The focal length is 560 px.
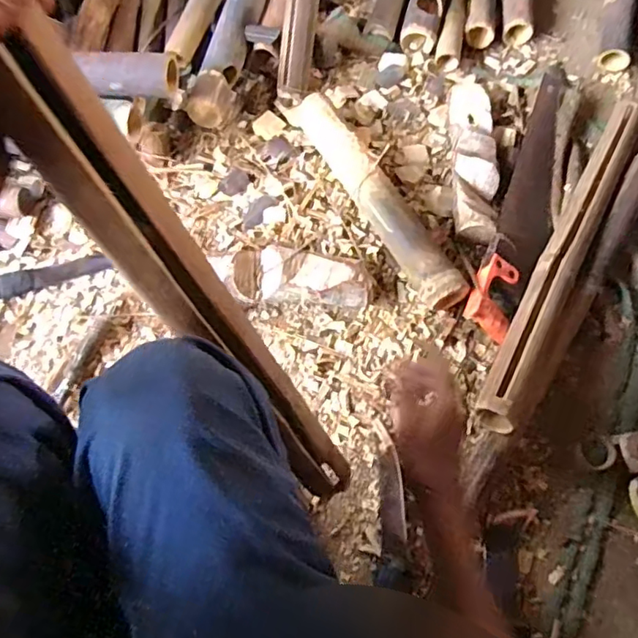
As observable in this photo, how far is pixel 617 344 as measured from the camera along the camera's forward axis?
82.0cm

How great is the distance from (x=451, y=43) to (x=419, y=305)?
534mm

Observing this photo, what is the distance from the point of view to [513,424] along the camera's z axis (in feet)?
2.349

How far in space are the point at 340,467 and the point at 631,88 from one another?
905 mm

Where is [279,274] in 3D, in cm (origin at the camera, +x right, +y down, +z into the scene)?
(-5.6, -6.6, 78.9)

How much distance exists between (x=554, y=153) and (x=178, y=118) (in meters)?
0.644

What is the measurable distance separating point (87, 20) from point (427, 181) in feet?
2.163

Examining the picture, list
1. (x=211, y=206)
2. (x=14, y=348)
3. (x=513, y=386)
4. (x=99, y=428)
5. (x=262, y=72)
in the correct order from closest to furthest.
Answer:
(x=99, y=428) < (x=513, y=386) < (x=14, y=348) < (x=211, y=206) < (x=262, y=72)

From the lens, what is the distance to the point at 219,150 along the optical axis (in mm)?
943

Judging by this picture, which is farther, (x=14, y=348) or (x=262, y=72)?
(x=262, y=72)

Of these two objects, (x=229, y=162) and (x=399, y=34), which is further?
(x=399, y=34)

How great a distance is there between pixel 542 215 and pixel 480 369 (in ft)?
0.940

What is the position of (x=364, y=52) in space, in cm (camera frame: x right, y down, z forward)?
(8.7, -50.9, 103.2)

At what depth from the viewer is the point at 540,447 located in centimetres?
76.2

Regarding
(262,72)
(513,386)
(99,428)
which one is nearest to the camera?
(99,428)

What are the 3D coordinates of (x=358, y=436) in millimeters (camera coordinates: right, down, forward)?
(53, 156, 766)

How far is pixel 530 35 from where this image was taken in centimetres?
105.0

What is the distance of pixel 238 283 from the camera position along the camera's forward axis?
2.600 feet

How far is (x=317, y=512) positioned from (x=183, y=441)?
1.427ft

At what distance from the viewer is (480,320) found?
0.798 m

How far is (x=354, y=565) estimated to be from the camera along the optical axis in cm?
70.3

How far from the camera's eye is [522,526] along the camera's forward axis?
28.65 inches

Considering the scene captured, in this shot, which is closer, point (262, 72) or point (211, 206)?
point (211, 206)
